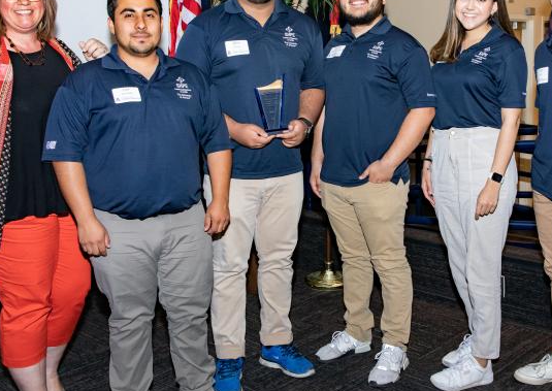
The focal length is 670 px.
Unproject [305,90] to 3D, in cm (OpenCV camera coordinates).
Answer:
(13, -44, 278)

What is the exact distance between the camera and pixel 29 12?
7.46 feet

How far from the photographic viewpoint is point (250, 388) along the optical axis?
2.86 m

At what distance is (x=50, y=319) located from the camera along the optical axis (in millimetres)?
2572

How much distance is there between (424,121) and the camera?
260cm

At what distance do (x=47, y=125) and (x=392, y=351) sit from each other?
1.66 metres

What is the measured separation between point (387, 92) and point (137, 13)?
1024mm

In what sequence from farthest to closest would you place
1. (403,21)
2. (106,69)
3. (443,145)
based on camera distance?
(403,21) > (443,145) > (106,69)

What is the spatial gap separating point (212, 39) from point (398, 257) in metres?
1.18

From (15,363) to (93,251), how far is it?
0.54 meters

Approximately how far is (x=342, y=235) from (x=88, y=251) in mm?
1130

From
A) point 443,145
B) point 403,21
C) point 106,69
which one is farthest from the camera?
point 403,21

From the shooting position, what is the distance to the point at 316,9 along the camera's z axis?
171 inches

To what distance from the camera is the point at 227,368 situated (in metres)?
2.74

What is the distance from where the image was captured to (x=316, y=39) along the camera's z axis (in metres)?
2.76

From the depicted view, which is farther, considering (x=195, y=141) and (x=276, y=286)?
(x=276, y=286)

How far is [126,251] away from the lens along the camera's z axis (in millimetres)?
2279

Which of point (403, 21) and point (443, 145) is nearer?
point (443, 145)

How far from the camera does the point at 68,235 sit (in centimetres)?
246

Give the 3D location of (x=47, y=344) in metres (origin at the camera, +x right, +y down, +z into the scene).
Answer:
(-0.87, 0.57, 2.64)

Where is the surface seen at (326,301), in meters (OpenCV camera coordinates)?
(0.29, 0.61, 3.88)

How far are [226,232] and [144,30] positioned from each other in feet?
2.93
